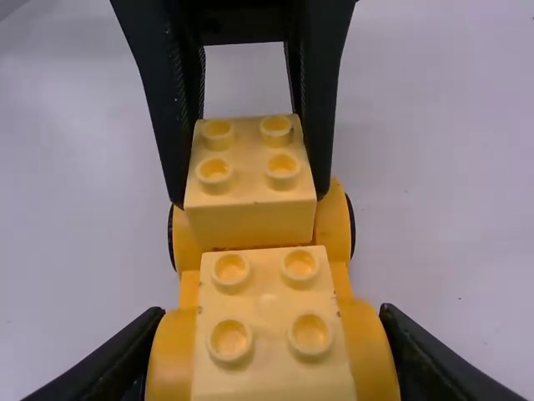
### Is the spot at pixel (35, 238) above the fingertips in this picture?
yes

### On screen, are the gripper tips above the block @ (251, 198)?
no

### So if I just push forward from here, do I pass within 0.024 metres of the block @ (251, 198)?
no

